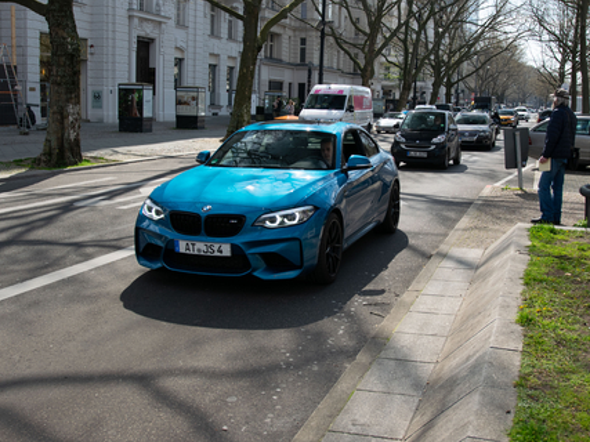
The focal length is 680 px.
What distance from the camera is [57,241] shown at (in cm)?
772

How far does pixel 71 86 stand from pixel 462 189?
8.57m

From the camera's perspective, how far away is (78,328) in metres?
4.96

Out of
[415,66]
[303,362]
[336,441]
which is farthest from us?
[415,66]

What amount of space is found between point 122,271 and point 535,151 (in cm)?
1445

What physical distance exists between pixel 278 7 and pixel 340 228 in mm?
50396

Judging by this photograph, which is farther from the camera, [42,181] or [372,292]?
[42,181]

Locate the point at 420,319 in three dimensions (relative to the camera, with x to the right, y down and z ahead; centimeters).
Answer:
(97, 76, 525)

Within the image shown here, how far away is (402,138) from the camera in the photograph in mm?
17394

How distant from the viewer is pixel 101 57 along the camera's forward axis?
32.5 m

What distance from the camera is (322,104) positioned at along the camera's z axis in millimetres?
27711

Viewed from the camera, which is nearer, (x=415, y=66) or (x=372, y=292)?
(x=372, y=292)

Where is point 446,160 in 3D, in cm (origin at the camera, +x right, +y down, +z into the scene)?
(397, -157, 1760)

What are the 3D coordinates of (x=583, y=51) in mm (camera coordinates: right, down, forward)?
(11868, -6952, 27288)

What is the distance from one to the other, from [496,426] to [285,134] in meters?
4.82

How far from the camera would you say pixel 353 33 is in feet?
257

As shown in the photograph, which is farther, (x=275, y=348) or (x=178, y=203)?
(x=178, y=203)

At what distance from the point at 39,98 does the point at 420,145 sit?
18504mm

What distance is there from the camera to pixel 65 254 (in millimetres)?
7080

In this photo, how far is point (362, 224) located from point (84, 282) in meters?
2.89

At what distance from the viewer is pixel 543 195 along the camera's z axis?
29.2ft

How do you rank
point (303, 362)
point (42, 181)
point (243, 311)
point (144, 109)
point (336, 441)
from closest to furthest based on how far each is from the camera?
point (336, 441), point (303, 362), point (243, 311), point (42, 181), point (144, 109)

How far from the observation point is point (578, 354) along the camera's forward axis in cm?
382
